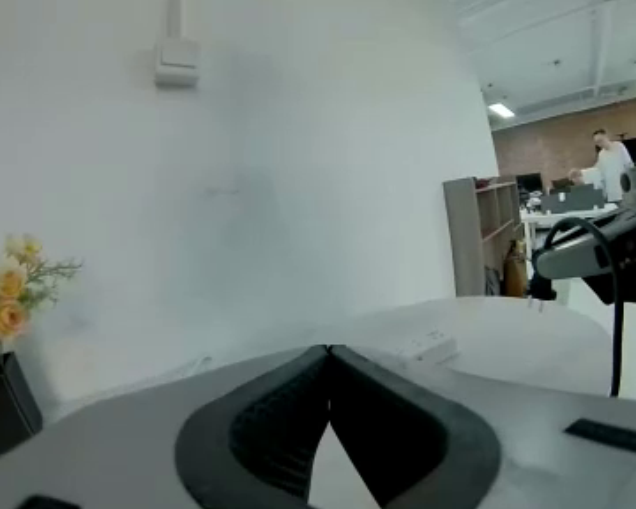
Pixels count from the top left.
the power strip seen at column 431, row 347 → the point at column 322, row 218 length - 0.413 meters
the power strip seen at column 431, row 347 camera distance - 0.375 meters
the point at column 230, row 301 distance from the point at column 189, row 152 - 0.312 meters
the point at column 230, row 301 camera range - 0.541 meters
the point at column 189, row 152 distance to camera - 0.474 meters
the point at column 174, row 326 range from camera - 0.474 meters
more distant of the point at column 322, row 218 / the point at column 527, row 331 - The point at column 322, row 218
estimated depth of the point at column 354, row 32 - 0.743 meters
